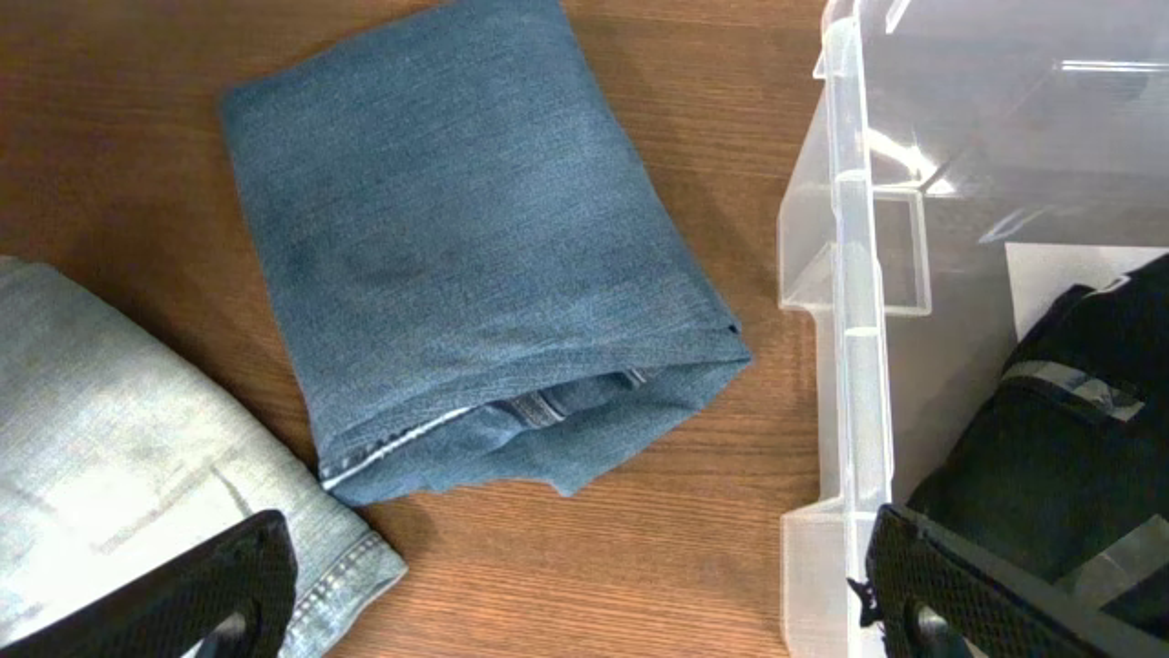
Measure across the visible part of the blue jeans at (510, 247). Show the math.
True span ≈ 18.3 cm
Opposite edges: (281, 330), (654, 196)
Span in the image = √((654 − 281)² + (330 − 196)²) = 396 px
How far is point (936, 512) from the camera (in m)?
0.255
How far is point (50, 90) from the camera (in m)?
0.378
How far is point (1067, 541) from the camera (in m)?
0.234
